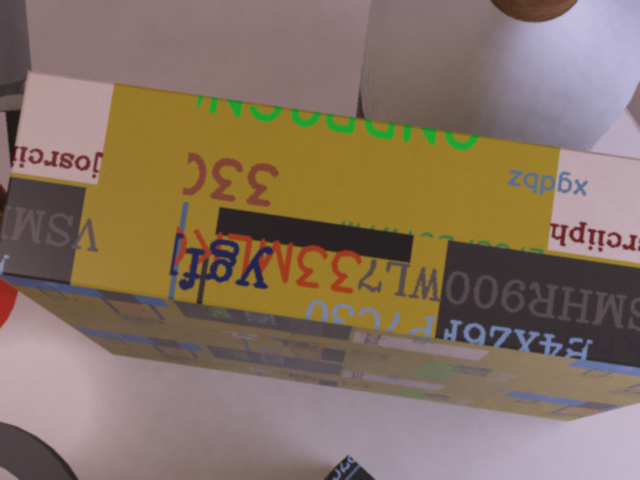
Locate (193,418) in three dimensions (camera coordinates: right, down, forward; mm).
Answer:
(-56, 78, 747)

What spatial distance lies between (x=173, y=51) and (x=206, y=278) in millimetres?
322

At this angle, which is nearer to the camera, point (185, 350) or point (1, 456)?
point (185, 350)

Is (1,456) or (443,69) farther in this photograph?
(1,456)

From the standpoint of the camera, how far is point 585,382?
1.754 feet

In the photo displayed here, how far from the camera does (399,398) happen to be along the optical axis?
749 mm

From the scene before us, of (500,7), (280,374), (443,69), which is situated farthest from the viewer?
(280,374)

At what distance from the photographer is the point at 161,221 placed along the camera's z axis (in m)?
0.468

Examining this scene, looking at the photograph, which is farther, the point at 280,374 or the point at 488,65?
the point at 280,374

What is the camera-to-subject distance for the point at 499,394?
644 mm

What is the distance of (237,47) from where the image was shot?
2.532 ft

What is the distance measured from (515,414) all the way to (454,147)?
0.299 metres

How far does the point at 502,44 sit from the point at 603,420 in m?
0.305

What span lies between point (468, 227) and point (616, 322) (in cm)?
4.8

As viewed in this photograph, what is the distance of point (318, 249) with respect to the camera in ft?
1.532

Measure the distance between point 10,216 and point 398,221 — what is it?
0.107 meters

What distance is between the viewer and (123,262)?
1.529 feet

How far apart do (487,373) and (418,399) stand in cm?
19.5

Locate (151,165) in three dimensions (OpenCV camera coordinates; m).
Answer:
(-0.047, -0.021, 0.470)

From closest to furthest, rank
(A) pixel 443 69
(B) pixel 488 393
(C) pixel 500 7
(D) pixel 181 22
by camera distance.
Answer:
1. (C) pixel 500 7
2. (A) pixel 443 69
3. (B) pixel 488 393
4. (D) pixel 181 22

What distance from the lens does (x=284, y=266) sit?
466 mm

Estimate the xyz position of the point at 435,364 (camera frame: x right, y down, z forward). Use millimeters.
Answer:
(37, 40, 550)

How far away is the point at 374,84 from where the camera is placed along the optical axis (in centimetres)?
54.3
